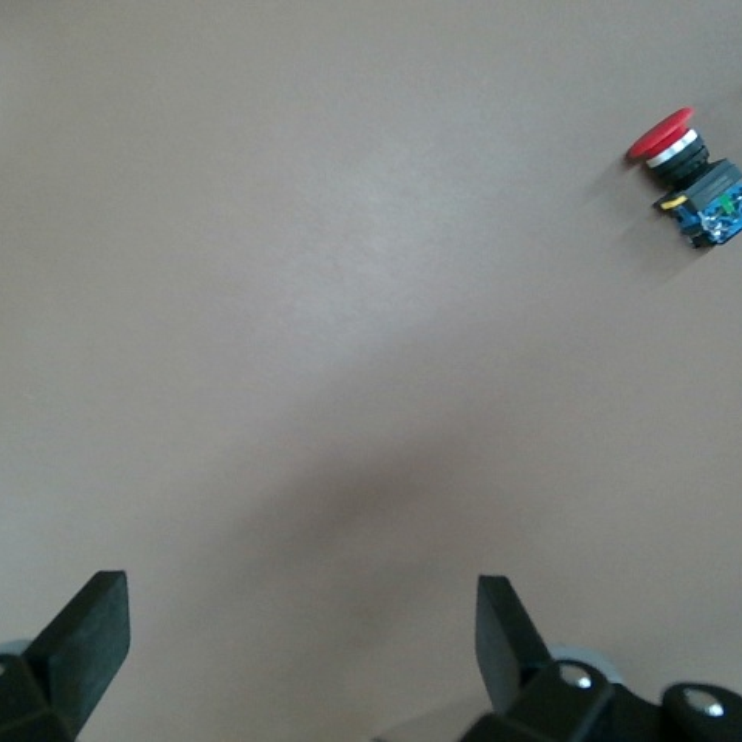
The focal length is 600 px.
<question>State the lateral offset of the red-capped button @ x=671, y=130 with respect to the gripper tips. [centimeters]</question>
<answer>19.9cm to the right.</answer>
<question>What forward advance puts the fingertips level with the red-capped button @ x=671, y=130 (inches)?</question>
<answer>~7.8in.</answer>
